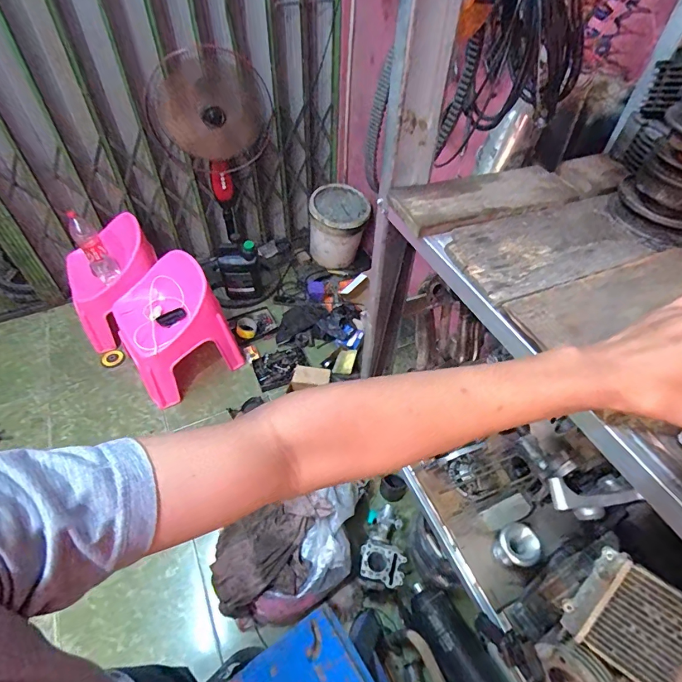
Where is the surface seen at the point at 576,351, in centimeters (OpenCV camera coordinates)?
(19.1, 0.8, 33.5)

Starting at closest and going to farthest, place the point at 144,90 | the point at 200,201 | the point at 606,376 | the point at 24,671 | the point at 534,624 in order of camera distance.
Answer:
the point at 24,671, the point at 606,376, the point at 534,624, the point at 144,90, the point at 200,201

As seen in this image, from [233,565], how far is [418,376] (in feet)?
3.224

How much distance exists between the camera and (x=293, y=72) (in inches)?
65.58

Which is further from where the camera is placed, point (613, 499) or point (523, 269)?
point (613, 499)

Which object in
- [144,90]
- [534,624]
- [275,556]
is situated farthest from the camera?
[144,90]

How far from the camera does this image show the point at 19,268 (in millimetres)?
1870

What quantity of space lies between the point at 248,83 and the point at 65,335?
129.0 cm

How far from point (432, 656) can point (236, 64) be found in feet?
6.347

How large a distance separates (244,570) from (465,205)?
101.3 centimetres

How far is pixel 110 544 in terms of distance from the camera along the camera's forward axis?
231 millimetres

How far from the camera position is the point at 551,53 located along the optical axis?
1.822ft

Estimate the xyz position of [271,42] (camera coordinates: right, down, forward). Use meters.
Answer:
(-0.265, -1.140, 1.575)

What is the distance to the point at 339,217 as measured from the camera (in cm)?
190.4

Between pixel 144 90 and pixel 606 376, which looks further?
pixel 144 90

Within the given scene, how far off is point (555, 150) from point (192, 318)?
48.13 inches

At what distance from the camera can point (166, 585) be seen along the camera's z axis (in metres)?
1.224

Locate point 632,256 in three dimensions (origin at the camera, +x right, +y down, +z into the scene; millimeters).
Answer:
(404, -117, 573)

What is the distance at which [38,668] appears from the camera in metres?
0.208

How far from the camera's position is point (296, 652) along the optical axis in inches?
30.01

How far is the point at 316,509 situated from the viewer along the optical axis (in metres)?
1.173

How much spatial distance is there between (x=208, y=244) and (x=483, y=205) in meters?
1.768

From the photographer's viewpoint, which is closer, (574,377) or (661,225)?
(574,377)
